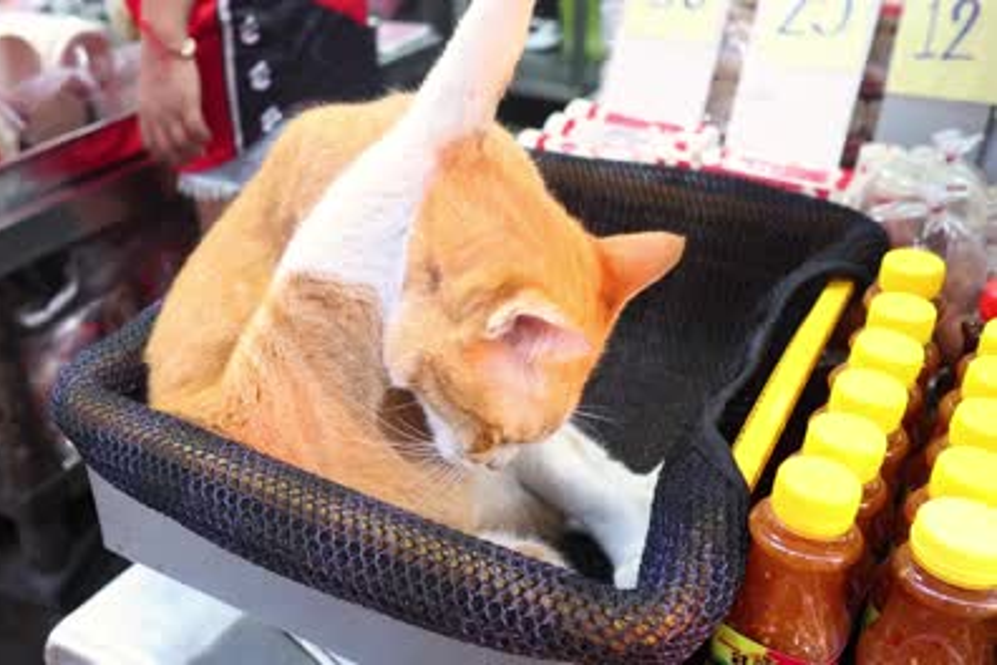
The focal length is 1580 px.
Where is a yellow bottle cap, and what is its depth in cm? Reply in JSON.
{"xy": [816, 497], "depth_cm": 68.0}
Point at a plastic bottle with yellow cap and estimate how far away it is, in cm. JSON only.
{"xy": [862, 464], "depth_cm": 70.9}
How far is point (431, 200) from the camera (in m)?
0.735
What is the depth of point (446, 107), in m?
0.709
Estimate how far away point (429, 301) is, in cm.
75.3
